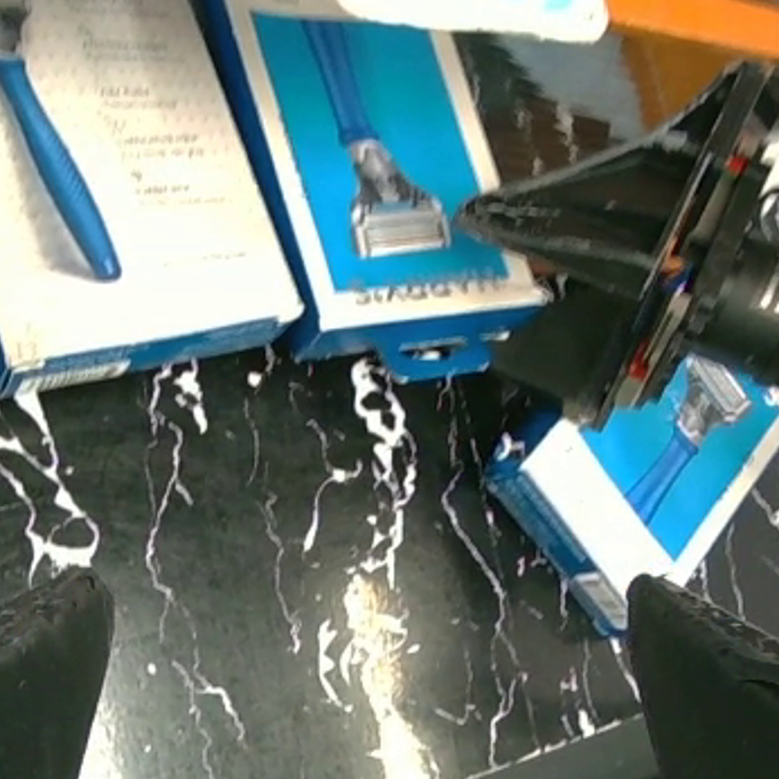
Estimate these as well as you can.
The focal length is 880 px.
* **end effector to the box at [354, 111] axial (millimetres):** 286
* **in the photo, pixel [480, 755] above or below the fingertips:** below
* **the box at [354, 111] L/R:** left
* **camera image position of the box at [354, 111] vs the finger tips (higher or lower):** higher
